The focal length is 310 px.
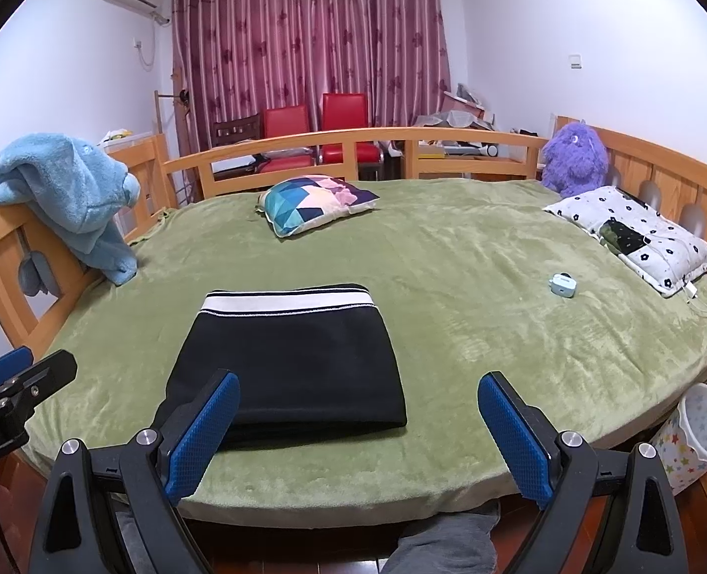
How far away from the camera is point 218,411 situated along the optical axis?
0.095 metres

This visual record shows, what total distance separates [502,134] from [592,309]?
1062 mm

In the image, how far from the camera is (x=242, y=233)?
0.937 meters

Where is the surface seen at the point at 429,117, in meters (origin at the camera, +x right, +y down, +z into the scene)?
(0.613, -1.388, 2.192)

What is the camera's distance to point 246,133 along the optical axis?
2181 millimetres

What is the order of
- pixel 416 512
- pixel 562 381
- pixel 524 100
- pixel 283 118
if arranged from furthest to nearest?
pixel 283 118
pixel 524 100
pixel 562 381
pixel 416 512

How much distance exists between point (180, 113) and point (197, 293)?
2429mm

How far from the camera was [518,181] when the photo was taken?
4.237 ft

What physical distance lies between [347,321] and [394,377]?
11.6 cm

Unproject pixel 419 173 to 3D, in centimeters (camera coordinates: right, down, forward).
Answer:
(30.1, -51.9, 131.6)

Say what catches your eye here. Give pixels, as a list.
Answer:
- starred bin (699, 435)

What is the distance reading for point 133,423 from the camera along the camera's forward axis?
1.118 ft

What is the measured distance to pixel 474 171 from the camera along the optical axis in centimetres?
131.3

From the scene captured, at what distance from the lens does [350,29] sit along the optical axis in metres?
1.871

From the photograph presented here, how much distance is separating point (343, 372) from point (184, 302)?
0.448 m

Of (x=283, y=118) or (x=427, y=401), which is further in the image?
(x=283, y=118)

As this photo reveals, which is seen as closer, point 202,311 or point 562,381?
point 562,381

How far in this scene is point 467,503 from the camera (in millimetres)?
302
